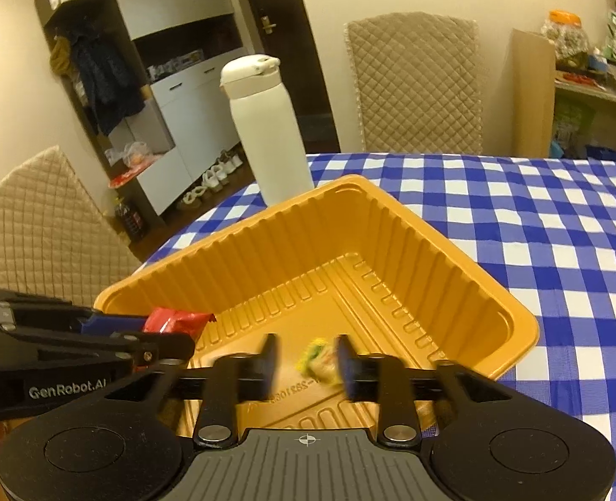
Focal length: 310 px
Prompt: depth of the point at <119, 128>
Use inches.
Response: It's roughly 71.9 inches from the lens.

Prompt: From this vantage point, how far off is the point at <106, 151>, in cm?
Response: About 180.1 centimetres.

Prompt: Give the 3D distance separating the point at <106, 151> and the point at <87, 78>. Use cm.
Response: That's roughly 56.3 centimetres.

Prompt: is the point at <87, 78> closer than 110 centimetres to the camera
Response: No

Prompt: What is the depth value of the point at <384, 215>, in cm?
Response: Maybe 24.2 centimetres.

